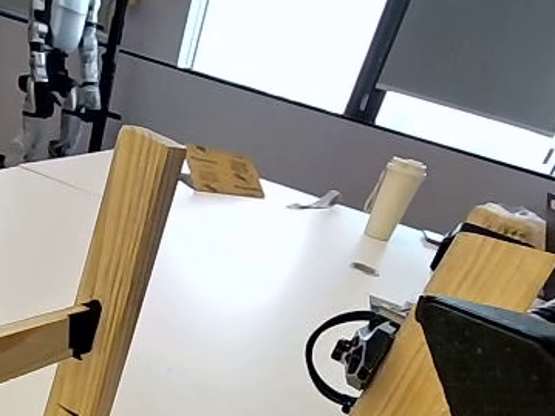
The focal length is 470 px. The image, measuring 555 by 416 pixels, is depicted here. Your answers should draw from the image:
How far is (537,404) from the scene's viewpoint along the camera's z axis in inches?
2.62

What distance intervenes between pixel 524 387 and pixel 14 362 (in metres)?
0.17

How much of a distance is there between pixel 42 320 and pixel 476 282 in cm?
17.3

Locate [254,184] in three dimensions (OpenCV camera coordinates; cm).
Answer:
(-5.8, -5.4, 114.0)

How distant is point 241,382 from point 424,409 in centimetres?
27.2

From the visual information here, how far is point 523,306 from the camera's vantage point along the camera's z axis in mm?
187

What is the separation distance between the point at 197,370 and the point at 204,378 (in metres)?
0.01

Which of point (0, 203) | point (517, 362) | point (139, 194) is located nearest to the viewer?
point (517, 362)

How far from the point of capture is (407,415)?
0.20 metres

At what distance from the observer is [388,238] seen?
113.5 centimetres

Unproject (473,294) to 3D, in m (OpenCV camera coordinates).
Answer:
(0.076, 0.035, 0.196)

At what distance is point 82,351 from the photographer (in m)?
0.20

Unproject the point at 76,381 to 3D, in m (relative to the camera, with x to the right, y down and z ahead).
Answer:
(-0.099, 0.085, 0.212)

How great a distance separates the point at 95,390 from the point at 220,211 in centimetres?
73.6

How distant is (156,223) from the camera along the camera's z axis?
0.19 m

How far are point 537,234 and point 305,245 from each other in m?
0.47

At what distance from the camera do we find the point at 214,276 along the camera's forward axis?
0.64 metres

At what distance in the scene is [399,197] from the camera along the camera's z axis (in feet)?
3.58

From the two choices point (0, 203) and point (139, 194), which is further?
point (0, 203)

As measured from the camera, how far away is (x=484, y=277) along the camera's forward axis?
0.20 m

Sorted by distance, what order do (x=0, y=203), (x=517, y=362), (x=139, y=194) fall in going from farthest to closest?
1. (x=0, y=203)
2. (x=139, y=194)
3. (x=517, y=362)

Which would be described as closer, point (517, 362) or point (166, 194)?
point (517, 362)

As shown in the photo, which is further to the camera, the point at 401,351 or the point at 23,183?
the point at 23,183
